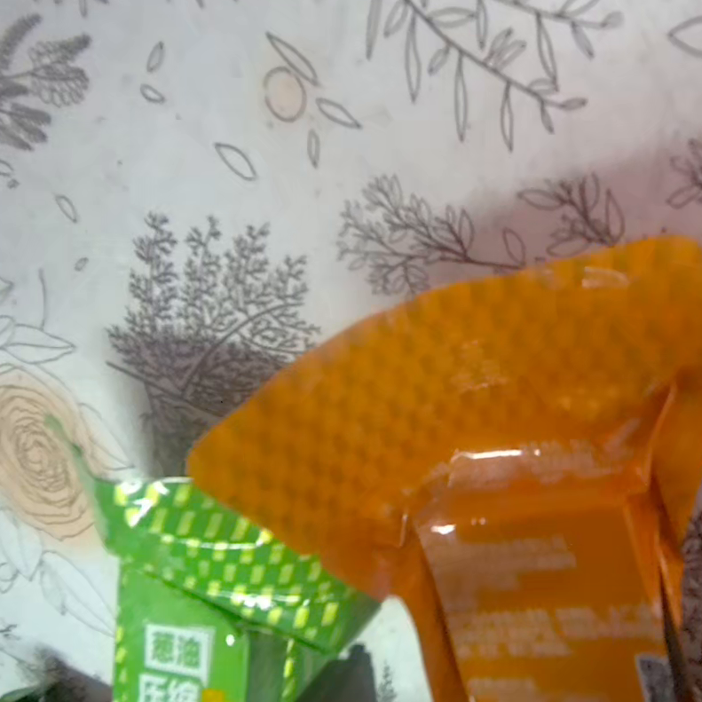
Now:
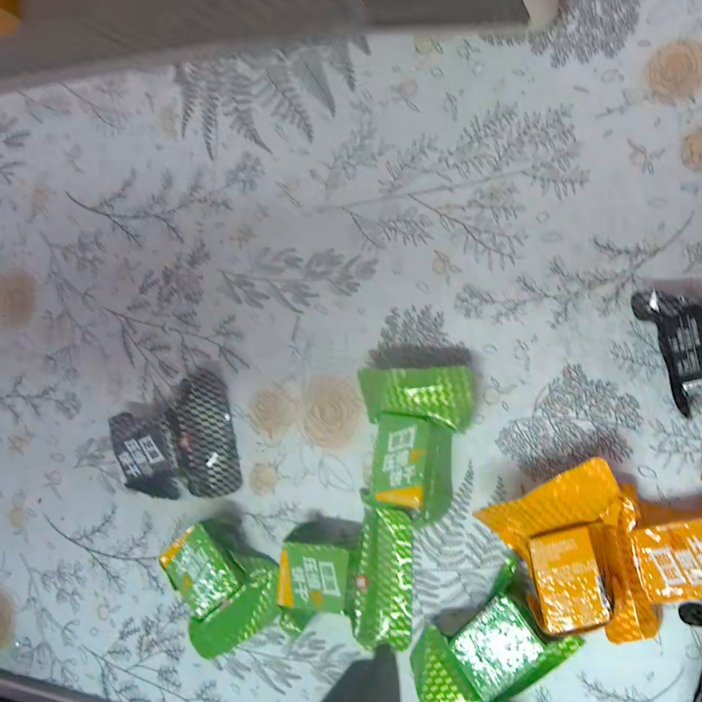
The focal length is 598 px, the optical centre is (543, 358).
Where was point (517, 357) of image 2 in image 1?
hidden
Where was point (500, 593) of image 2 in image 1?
out of view
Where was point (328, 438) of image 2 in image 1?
[47, 517]
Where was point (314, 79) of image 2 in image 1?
out of view
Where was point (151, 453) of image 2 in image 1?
out of view
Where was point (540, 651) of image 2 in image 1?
out of view
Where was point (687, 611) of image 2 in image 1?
out of view
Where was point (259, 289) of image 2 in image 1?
out of view
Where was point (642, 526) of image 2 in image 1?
out of view
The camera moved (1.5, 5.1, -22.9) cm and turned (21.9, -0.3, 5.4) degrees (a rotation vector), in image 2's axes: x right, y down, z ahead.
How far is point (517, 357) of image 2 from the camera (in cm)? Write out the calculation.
Match in image 1: hidden, so can't triangulate
Depth by eye ≈ 31.5 cm
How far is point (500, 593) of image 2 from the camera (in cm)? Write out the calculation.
Match in image 1: out of view, so can't triangulate
Depth by eye ≈ 29.3 cm
